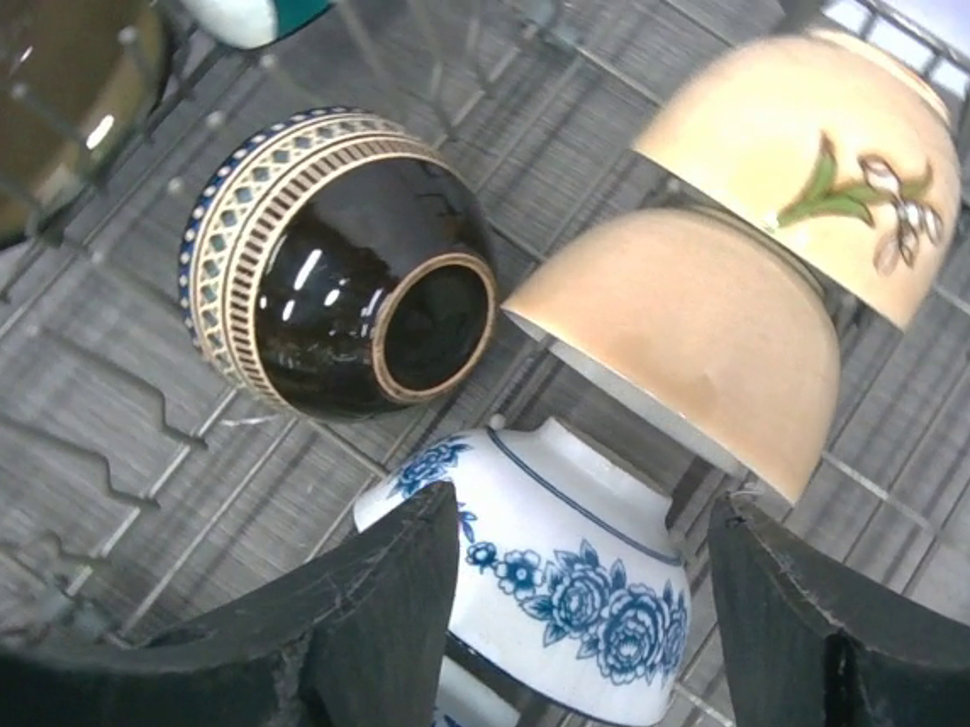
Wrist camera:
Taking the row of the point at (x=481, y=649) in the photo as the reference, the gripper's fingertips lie above it.
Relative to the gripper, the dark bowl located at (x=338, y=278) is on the left.
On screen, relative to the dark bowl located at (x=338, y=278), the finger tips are lower.
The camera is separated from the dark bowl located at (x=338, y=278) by 215 mm.
